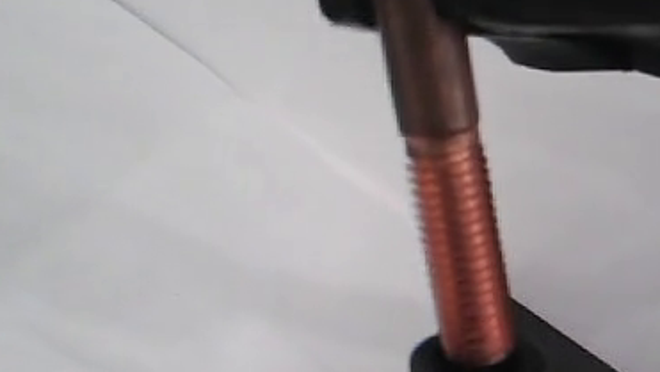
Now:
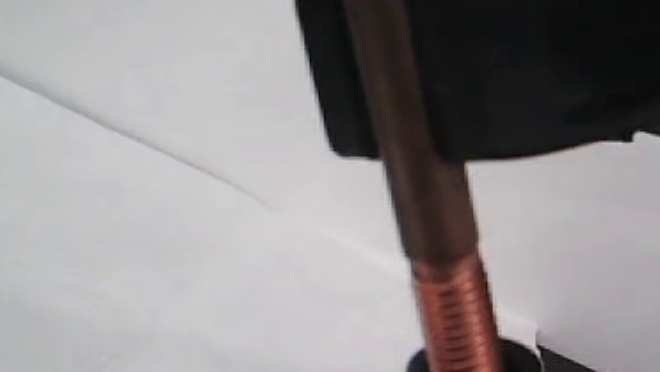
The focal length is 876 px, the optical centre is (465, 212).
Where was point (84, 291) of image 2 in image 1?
[39, 137]
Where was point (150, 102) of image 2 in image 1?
out of view
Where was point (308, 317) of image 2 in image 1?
[265, 204]
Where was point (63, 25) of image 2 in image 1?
out of view
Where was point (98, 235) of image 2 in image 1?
[59, 83]
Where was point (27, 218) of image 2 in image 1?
out of view
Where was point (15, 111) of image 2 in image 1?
out of view
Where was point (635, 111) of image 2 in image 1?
moved
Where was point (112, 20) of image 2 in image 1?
out of view
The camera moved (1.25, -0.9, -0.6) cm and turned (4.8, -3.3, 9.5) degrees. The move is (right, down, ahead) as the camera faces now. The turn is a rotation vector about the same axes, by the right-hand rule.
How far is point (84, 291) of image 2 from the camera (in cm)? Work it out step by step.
Same point in image 1: (39, 137)
Lens distortion: small
With the camera's turn undone = (39, 137) rotated by (-4.8, 3.3, -9.5) degrees = (99, 277)
Shift in x = 99 − 84 = 15 px
Pixels from centre = 99 − 465 = -366 px
Depth = (focal length × move right − pixels from centre × move ahead) / shift = (876 × 1.25 − (-366) × (-0.6)) / 15 = (1095 − 219.6) / 15 = 875.4 / 15 = 58.4 cm
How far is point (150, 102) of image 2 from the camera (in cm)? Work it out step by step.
Same point in image 1: out of view, so can't triangulate
Estimated depth ≈ 75.1 cm
